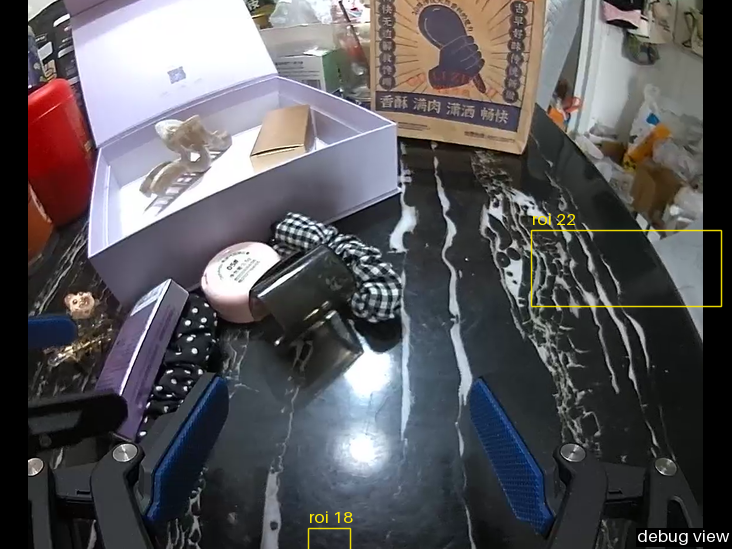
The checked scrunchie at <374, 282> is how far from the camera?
~18.1 centimetres.
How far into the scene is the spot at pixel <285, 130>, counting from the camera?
~28.3 centimetres.
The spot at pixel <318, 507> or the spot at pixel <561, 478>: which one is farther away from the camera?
The spot at pixel <318, 507>.
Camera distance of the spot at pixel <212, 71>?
~33.7 centimetres.
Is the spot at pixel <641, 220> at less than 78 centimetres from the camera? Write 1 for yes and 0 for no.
0
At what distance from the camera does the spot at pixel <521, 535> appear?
~11.3 centimetres.
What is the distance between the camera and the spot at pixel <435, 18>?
~25.1 centimetres.
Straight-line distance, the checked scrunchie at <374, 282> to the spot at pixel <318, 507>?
~11.1 centimetres.
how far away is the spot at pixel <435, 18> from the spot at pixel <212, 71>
~25.0 centimetres.
